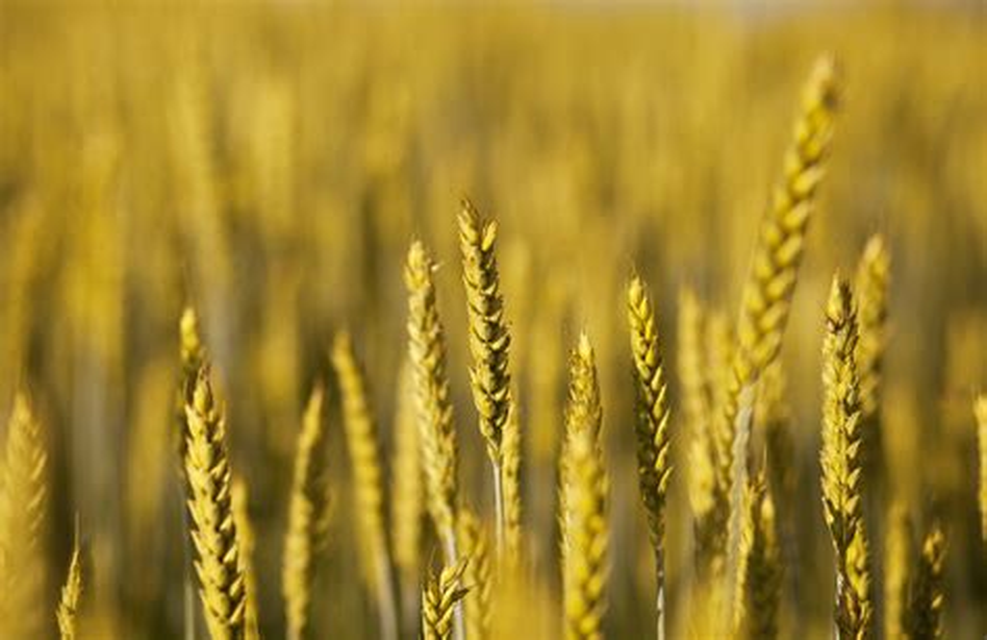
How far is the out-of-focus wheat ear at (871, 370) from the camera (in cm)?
104.9
